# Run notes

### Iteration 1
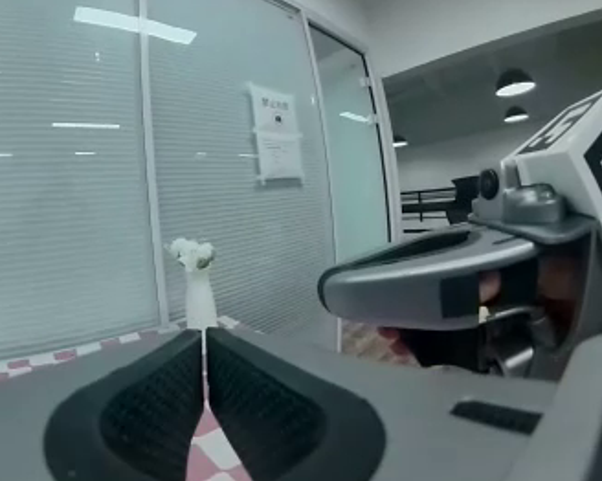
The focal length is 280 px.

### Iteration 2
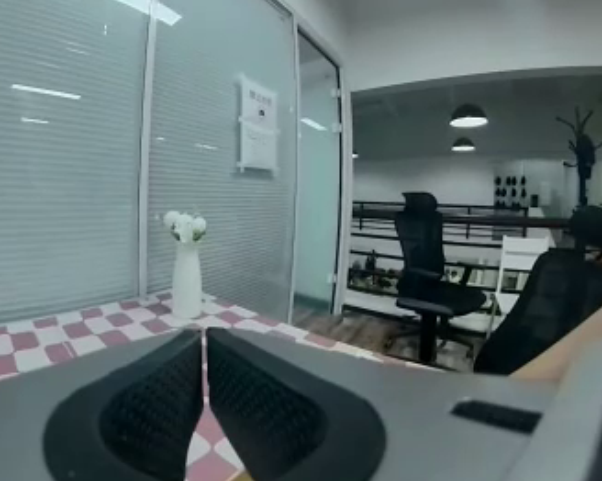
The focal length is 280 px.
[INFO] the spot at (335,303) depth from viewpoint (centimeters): 278
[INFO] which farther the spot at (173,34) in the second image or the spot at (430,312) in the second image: spot at (430,312) in the second image
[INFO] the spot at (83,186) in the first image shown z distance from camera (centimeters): 66
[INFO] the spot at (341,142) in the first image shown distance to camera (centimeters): 187
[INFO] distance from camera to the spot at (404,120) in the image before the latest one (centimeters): 477
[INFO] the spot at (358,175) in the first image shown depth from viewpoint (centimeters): 206
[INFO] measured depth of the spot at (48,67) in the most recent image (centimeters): 45
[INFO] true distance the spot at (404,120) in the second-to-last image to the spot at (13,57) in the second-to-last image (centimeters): 536
